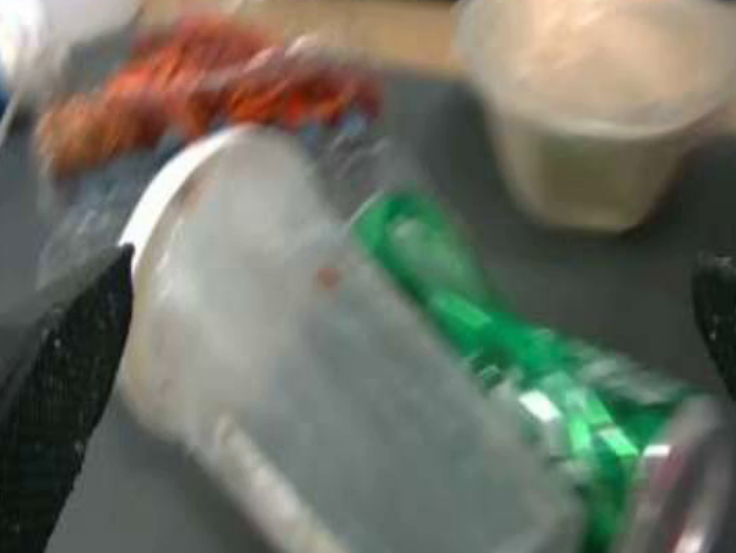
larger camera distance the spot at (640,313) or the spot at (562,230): The spot at (562,230).
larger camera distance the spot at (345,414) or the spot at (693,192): The spot at (693,192).
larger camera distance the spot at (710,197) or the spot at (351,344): The spot at (710,197).
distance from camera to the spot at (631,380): 22.0 cm.
